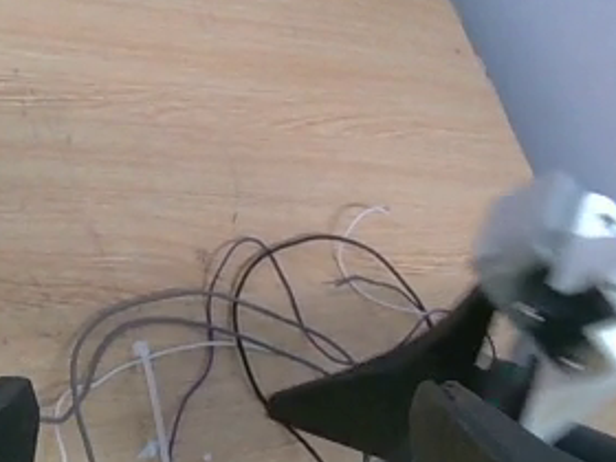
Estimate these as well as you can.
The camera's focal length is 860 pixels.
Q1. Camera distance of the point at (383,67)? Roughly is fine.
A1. ~77cm.

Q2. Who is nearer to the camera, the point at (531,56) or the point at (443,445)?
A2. The point at (443,445).

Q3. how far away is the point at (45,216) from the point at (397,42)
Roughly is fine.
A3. ~44cm.

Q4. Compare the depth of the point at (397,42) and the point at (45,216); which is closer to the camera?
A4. The point at (45,216).

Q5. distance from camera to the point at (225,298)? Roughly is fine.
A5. ~51cm.

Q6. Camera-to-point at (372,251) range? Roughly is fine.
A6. ~60cm.

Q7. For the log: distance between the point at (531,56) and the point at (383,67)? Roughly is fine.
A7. ~23cm.

